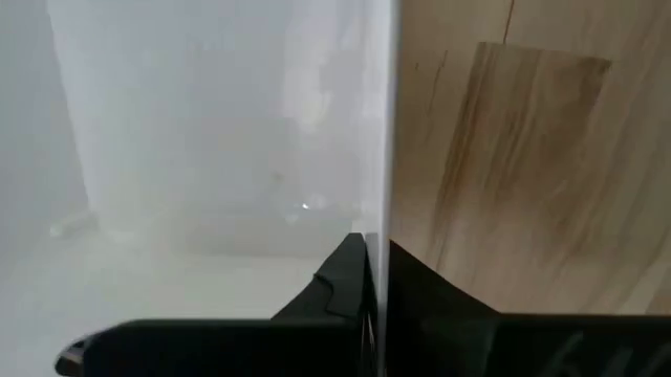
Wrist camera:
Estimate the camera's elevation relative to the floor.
~0.144 metres
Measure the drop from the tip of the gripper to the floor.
~0.044 metres
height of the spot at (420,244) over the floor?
~0.000 metres
